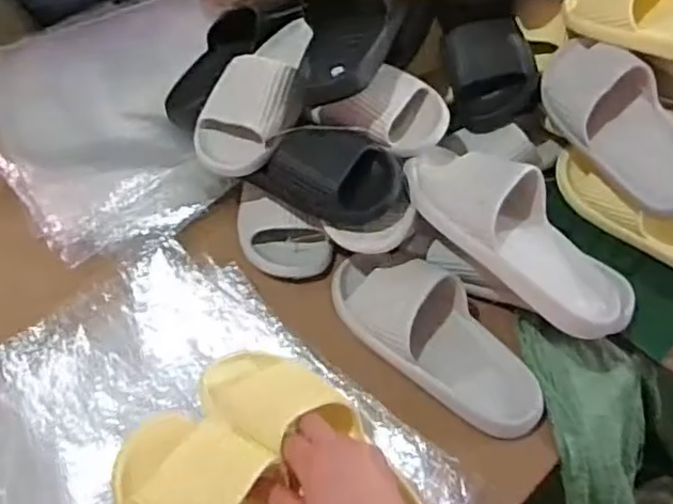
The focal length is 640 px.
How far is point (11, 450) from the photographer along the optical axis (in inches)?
22.95

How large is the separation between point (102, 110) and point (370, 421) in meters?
0.552

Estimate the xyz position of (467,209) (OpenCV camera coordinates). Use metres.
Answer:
(0.134, -0.043, 0.643)

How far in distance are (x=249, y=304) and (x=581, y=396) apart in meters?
0.358

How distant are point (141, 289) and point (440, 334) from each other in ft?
1.045

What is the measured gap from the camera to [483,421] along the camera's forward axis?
618 millimetres

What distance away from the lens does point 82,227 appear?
0.757 meters

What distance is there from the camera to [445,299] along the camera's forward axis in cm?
67.7

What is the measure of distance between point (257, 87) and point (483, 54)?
0.294 m

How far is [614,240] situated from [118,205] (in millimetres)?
594

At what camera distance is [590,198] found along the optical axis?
0.792m

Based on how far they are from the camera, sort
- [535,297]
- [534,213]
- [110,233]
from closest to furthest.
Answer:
[535,297]
[534,213]
[110,233]

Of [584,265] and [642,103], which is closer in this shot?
[584,265]

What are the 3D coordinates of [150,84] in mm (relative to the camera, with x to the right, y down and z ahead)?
(-261, -236, 919)

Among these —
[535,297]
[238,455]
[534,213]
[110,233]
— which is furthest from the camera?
[110,233]

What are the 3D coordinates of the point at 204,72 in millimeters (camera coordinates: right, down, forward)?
(-176, -242, 870)

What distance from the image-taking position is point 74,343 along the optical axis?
0.649 metres

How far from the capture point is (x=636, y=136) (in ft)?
2.364

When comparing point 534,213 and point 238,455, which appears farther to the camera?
point 534,213

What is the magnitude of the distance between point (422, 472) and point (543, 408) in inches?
5.62

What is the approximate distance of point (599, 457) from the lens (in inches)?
24.90

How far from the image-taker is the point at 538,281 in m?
0.642

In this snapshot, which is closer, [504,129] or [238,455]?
[238,455]
